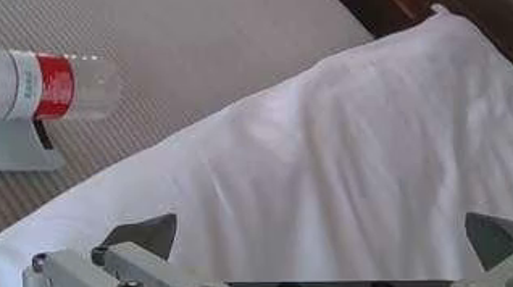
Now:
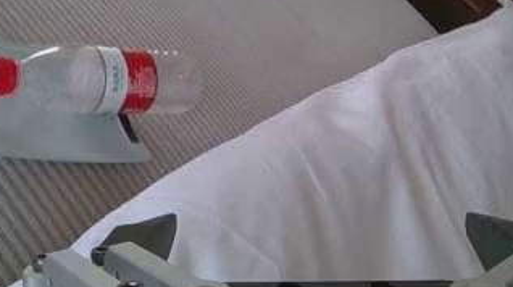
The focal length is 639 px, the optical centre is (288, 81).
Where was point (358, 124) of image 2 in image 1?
[274, 135]
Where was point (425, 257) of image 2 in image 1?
[330, 270]
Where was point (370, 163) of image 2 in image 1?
[280, 175]
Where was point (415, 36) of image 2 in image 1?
[347, 41]
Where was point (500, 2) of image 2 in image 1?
[434, 9]
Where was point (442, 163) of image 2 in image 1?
[358, 175]
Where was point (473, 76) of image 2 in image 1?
[398, 85]
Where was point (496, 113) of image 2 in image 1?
[417, 123]
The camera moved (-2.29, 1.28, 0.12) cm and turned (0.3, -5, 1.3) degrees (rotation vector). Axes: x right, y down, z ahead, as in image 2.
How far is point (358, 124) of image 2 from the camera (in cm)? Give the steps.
Match in image 1: (274, 135)
Lens distortion: small
Corrected for the turn = (274, 135) rotated by (-0.3, 5, -1.3) degrees = (331, 138)
Disparity in x = 331 - 358 = -27 px
Pixels from centre = 331 - 288 = 43 px
Depth = (focal length * move right - pixels from centre * move ahead) / disparity = (639 * (-2.29) - 43 * 0.12) / (-27) = (-1463.31 - 5.16) / (-27) = -1468.47 / (-27) = 54.4 cm
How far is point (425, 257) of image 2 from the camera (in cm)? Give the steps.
Match in image 1: (330, 270)
Lens distortion: small
Corrected for the turn = (330, 270) rotated by (-0.3, 5, -1.3) degrees = (391, 274)
Disparity in x = 391 - 425 = -34 px
Pixels from centre = 391 - 288 = 103 px
Depth = (focal length * move right - pixels from centre * move ahead) / disparity = (639 * (-2.29) - 103 * 0.12) / (-34) = (-1463.31 - 12.36) / (-34) = -1475.67 / (-34) = 43.4 cm
